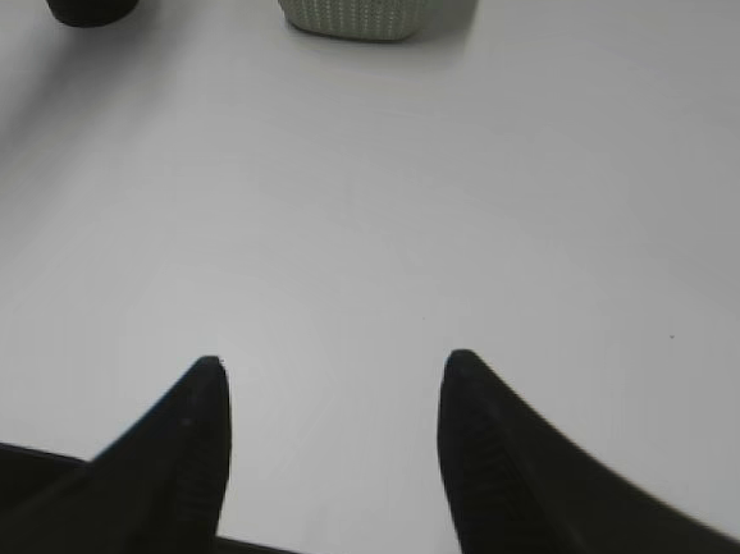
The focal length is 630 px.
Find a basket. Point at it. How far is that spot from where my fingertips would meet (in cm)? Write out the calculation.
Where the fingertips would meet: at (337, 403), depth ≈ 12.1 cm
Basket: at (379, 14), depth ≈ 48.6 cm
Forward = object depth - fingertip depth = 48.6 - 12.1 = 36.5 cm
Right of the fingertips ≈ 2.9 cm
Down from the fingertips ≈ -22.4 cm
Distance = √(forward² + right² + down²) = √(36.5² + 2.9² + (-22.4)²) = 42.9 cm
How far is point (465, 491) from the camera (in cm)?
10.4
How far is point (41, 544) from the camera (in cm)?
6.5
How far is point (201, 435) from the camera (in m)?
0.098
